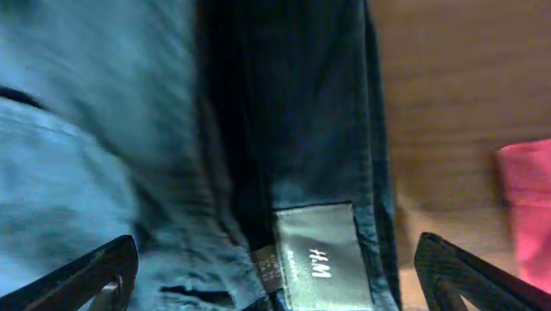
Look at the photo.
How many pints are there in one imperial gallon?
There are 8 pints in one imperial gallon.
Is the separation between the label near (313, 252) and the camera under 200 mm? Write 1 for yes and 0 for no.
1
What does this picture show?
It shows a close-up of blue denim fabric with a small light-coloured label on it, lying on a brown wooden-looking surface.
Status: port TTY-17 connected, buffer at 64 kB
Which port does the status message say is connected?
TTY-17
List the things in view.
Denim fabric, label, brown surface, pinkish-red item, gripper fingers
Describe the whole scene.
A piece of blue denim with folds and stitched seams lies on a brown surface, with a pale patch sewn near its lower part. Something pinkish-red is partly in view at the right edge. Two dark gripper fingers reach in from the lower corners.
